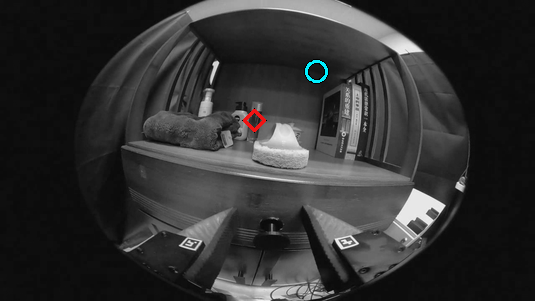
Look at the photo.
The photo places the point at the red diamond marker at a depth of 41.6 cm.
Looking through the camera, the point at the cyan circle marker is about 44.5 cm away.
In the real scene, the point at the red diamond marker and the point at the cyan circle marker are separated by 37.1 cm, point to point.
